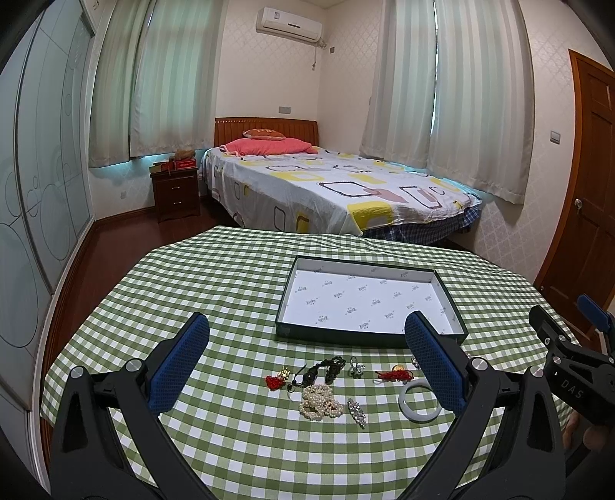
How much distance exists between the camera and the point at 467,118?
51.85 inches

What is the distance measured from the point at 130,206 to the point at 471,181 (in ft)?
10.345

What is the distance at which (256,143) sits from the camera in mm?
2106

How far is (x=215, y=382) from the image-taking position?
271 mm

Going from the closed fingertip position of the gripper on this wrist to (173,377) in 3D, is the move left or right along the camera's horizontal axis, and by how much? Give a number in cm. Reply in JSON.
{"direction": "left", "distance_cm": 5.1}

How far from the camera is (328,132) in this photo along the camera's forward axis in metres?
2.750

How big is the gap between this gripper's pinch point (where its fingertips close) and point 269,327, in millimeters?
275

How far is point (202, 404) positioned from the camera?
23.7 cm

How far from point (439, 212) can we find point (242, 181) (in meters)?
1.165

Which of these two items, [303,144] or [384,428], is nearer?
[384,428]

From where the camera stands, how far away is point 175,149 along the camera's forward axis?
1973mm

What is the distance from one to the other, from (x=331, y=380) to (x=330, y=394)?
2.8 cm

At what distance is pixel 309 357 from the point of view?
0.331m

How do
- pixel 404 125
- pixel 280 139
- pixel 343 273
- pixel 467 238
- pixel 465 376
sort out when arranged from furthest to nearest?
pixel 280 139, pixel 404 125, pixel 467 238, pixel 343 273, pixel 465 376

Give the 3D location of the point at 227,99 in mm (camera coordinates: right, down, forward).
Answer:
(-880, -1623, 2118)

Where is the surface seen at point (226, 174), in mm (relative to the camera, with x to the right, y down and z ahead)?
(-597, -543, 1624)

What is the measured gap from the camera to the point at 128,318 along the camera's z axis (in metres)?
0.339

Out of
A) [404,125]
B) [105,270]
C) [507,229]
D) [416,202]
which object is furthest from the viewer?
[404,125]

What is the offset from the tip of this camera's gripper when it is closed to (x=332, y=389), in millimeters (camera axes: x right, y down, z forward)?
(32, 152, 143)

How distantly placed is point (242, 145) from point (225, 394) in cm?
221.5

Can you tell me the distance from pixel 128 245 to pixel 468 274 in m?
2.157

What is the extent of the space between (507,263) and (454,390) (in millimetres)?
2044

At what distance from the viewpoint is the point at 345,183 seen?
3.560 ft

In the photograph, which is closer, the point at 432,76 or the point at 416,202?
the point at 416,202

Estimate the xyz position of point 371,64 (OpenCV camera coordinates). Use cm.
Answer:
(68.7, -197.9, 191.9)

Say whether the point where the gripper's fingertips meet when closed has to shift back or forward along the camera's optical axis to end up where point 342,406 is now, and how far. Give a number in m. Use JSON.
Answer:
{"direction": "forward", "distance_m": 0.126}
